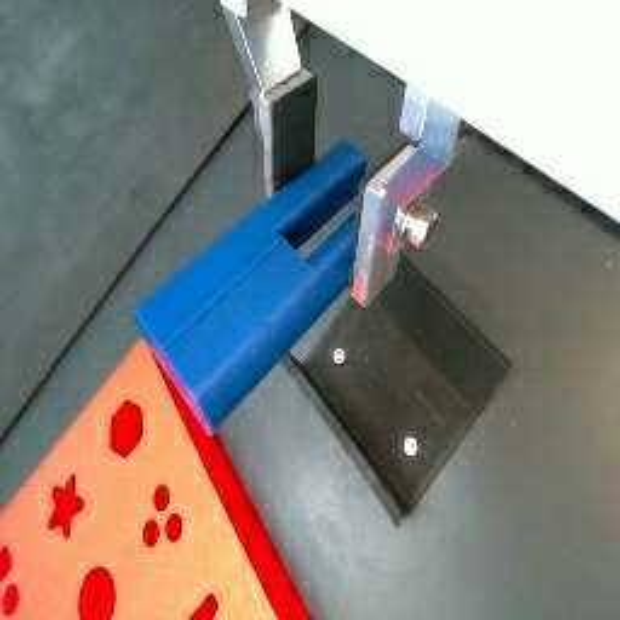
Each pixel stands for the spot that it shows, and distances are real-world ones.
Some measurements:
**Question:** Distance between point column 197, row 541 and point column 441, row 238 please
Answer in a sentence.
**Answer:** It comes to 260 millimeters.

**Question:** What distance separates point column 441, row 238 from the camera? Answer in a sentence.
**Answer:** Point column 441, row 238 sits about 317 millimeters away.

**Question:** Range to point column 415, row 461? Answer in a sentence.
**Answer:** I'd say 276 millimeters.

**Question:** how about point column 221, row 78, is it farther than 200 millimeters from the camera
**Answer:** Yes.

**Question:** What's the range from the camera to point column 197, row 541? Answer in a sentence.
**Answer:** It's about 268 millimeters away.

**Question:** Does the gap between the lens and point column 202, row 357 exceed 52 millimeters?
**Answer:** Yes.

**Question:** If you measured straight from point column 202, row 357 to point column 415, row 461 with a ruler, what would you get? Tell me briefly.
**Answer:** Best guess: 210 millimeters.

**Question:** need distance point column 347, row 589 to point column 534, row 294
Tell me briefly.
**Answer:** Close to 217 millimeters.

